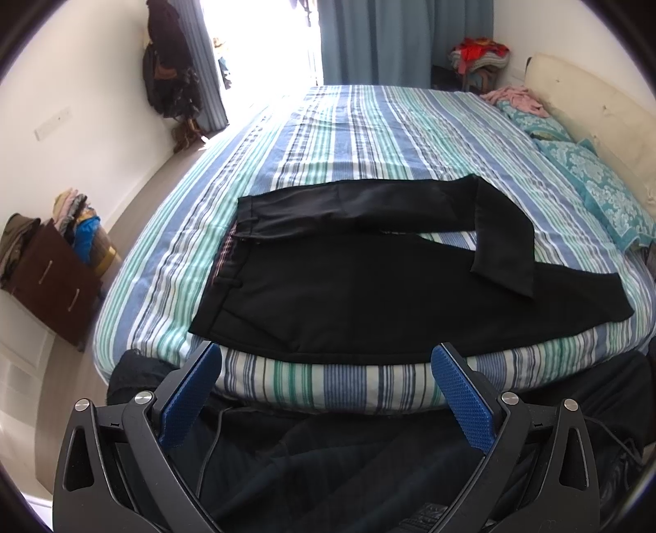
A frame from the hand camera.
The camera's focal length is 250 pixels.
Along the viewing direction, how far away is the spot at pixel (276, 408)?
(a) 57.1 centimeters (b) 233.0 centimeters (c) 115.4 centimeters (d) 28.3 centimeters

d

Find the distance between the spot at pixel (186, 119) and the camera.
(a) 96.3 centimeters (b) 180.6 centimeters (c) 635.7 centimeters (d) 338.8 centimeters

b

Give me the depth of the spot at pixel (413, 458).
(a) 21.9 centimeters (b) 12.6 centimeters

a

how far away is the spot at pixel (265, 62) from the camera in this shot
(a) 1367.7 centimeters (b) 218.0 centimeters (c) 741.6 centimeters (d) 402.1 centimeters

b

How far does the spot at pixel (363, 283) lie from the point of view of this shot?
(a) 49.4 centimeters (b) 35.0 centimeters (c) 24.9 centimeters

b

